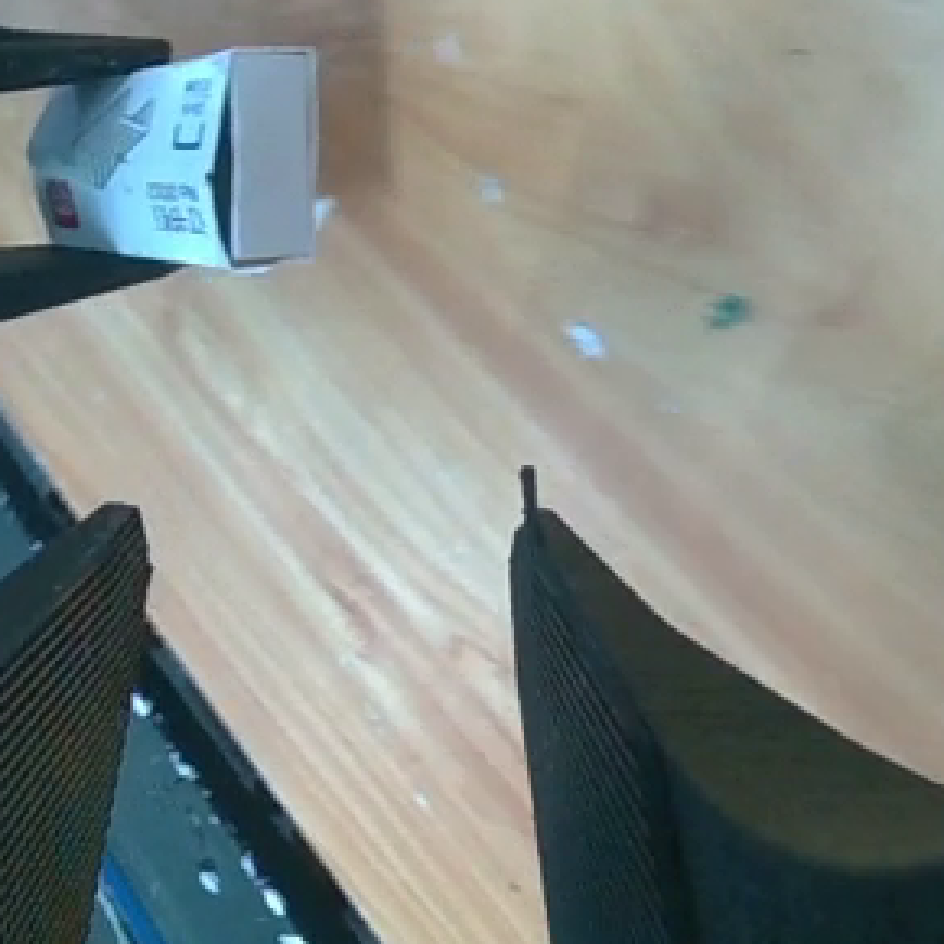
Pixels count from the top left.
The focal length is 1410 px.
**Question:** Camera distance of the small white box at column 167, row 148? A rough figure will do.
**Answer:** ~20 cm.

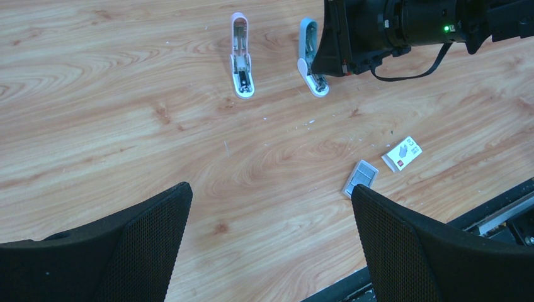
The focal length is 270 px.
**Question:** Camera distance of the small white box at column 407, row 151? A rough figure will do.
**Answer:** ~40 cm.

